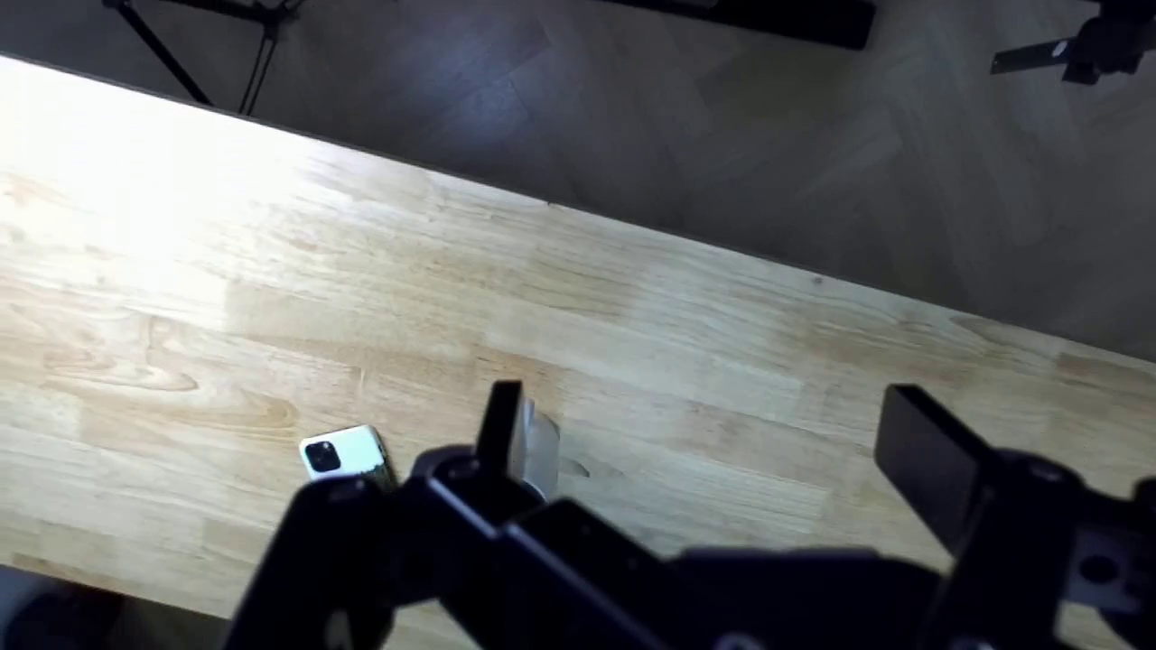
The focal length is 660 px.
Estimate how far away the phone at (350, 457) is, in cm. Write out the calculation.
Physical size ~ 8.2 cm
Endpoints: (301, 457), (388, 457)
Size in the image = 388 - 301 = 87 px
Depth = focal length * physical size / size in the image = 660 * 8.2 / 87 = 62.2 cm
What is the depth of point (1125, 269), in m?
1.21
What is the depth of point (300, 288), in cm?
57.8
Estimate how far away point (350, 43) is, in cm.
119.2
